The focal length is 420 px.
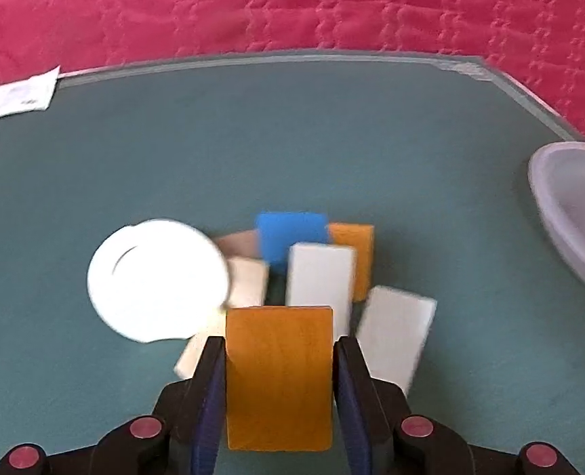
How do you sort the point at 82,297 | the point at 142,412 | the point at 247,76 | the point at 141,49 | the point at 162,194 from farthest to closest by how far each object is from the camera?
the point at 141,49 > the point at 247,76 > the point at 162,194 > the point at 82,297 > the point at 142,412

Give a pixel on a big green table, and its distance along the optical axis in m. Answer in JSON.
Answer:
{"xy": [12, 238], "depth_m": 0.250}

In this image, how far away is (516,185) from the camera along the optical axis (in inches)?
12.79

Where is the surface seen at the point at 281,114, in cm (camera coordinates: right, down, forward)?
(-1.0, -11.9, 39.0)

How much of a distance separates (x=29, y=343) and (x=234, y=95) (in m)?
0.316

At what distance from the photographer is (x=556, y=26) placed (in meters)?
0.570

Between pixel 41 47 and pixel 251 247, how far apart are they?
0.479 meters

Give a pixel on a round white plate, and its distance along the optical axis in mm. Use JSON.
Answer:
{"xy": [154, 288], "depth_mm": 189}

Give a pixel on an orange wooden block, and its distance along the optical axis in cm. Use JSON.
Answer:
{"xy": [280, 373], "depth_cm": 10.7}

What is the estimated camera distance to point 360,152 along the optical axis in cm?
34.4

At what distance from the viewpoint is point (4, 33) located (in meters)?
0.430

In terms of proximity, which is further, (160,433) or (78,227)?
(78,227)

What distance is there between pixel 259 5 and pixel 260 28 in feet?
0.110

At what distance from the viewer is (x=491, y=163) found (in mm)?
348

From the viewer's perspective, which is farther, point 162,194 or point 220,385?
point 162,194

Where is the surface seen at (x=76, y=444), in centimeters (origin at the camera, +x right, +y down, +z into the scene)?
(-9.8, 9.4, 15.5)

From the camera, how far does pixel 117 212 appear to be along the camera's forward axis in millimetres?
274

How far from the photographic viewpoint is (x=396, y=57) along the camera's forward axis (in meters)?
0.543

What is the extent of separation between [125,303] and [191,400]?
0.395 feet

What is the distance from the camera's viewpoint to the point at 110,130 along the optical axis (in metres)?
0.361
